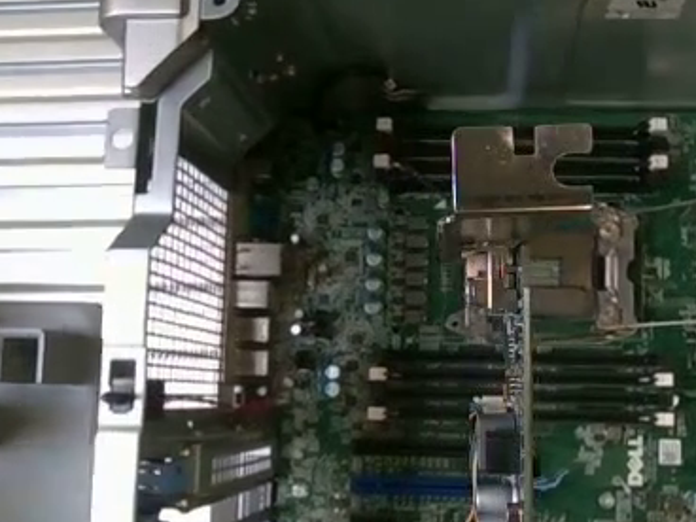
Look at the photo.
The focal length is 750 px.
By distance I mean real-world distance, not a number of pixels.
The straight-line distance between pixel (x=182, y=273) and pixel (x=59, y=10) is 11 inches.
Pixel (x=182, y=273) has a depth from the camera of 13 inches.
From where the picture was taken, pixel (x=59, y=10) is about 20 inches away.
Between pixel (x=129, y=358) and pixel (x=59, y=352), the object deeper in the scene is pixel (x=59, y=352).
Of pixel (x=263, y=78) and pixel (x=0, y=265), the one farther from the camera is pixel (x=0, y=265).
